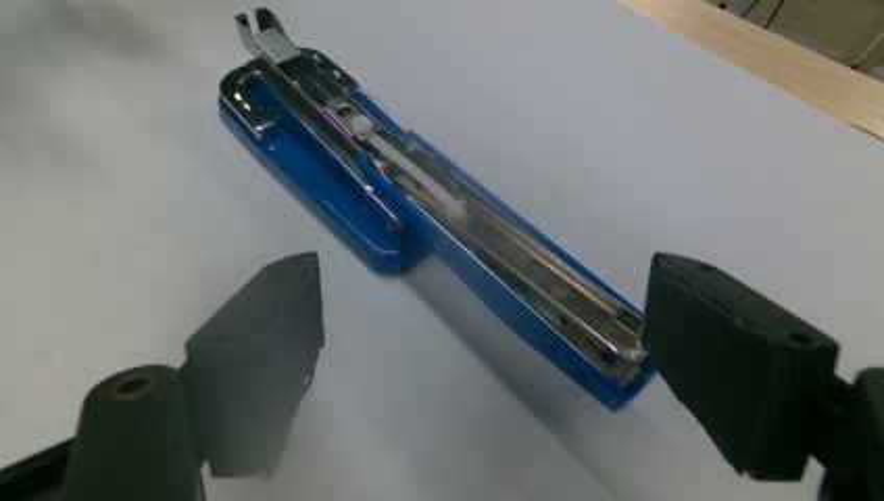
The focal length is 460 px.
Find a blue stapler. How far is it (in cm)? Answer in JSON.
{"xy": [403, 205], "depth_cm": 15.2}
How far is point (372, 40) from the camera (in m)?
0.260
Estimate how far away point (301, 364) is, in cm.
8.0
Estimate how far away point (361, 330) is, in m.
0.156
